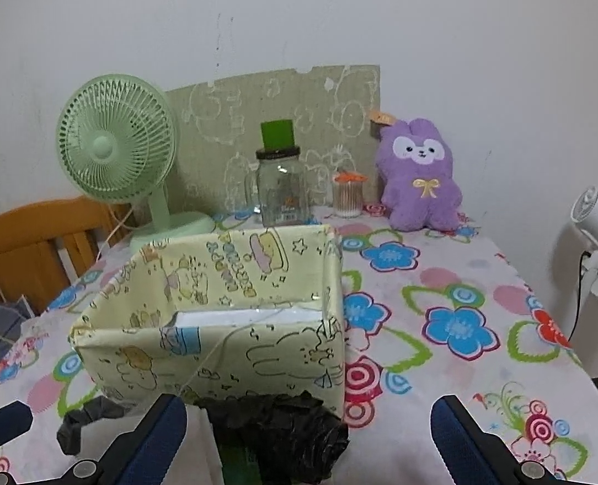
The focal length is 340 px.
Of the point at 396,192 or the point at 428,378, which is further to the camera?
the point at 396,192

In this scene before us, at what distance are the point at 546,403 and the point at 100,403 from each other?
1.158ft

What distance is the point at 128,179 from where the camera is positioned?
47.1 cm

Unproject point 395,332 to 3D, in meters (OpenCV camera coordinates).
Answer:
(0.093, 0.085, 0.310)

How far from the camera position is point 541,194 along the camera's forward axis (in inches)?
24.22

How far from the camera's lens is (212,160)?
2.206 feet

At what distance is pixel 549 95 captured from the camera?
526 mm

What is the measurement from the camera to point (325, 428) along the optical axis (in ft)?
0.55

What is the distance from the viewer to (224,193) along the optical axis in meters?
0.70

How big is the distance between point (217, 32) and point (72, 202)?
50.4 centimetres

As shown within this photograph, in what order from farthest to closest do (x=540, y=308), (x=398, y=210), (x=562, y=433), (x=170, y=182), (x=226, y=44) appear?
1. (x=170, y=182)
2. (x=226, y=44)
3. (x=398, y=210)
4. (x=540, y=308)
5. (x=562, y=433)

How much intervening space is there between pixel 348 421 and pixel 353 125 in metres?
0.54

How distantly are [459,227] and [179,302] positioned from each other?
452 millimetres

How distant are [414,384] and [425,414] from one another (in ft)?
0.10

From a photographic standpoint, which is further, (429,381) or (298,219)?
(298,219)

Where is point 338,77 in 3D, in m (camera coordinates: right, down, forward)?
(0.070, -0.315, 0.585)

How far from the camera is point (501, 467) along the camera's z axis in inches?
2.39

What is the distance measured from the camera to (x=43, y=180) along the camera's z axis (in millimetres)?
701

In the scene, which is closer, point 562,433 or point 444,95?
point 562,433

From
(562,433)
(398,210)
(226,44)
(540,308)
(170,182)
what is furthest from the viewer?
(170,182)

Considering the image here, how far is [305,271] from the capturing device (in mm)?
333

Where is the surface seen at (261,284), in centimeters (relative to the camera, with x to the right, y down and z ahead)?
(-3.8, 4.2, 34.2)

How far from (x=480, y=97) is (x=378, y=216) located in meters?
0.33
